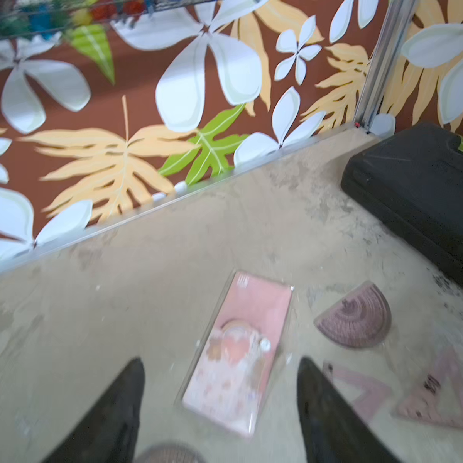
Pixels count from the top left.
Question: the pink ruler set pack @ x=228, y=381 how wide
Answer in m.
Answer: 0.082m

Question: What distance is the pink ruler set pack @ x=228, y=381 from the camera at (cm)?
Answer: 28.4cm

